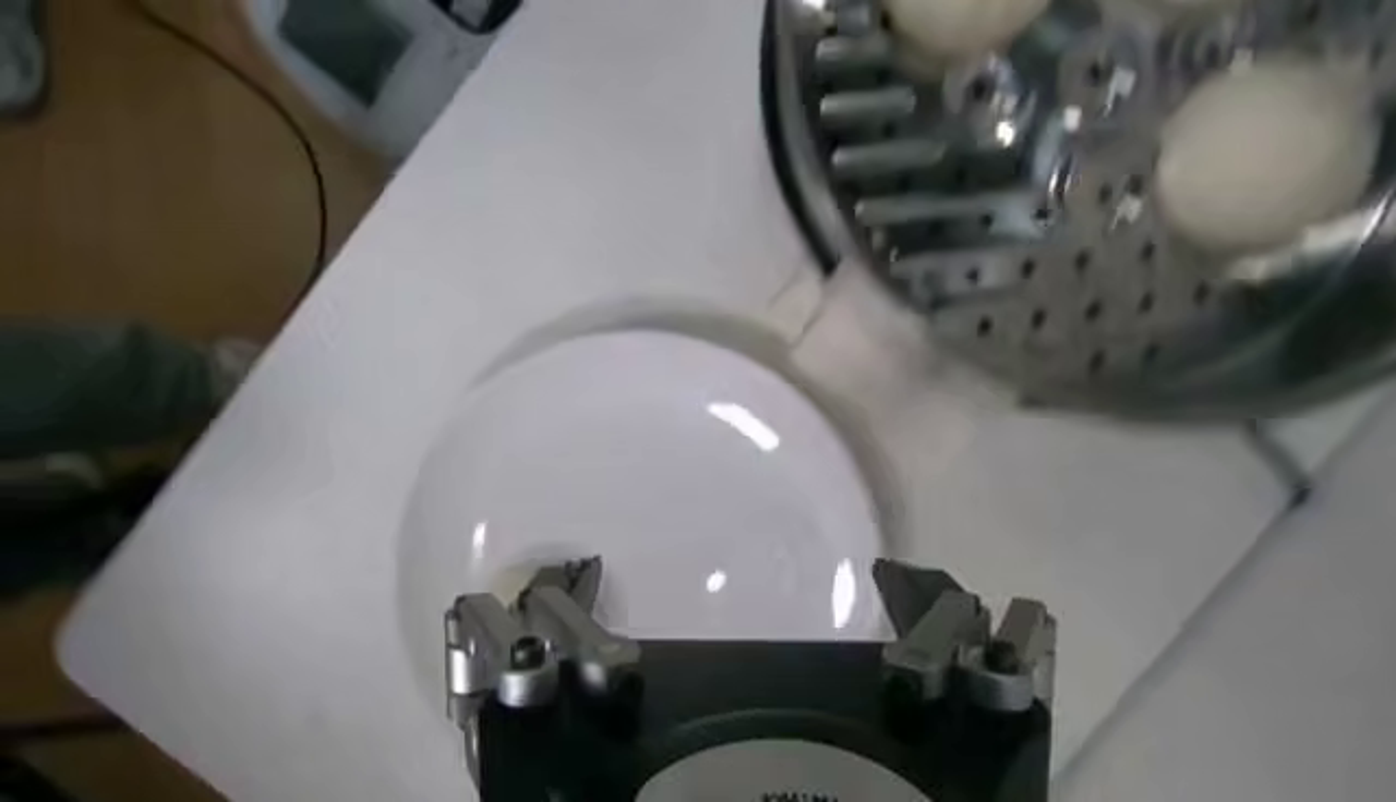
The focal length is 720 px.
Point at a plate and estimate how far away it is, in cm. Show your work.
Pixel: (638, 450)
Endpoints: (404, 532), (858, 469)
Span in the image = sqrt((858 - 404)**2 + (532 - 469)**2) = 458 px
True span ~ 29.2 cm
Depth = focal length * true span / span in the image = 720 * 29.2 / 458 = 45.9 cm
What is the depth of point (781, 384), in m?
0.442
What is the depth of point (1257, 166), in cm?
27.8
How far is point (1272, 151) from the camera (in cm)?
27.5
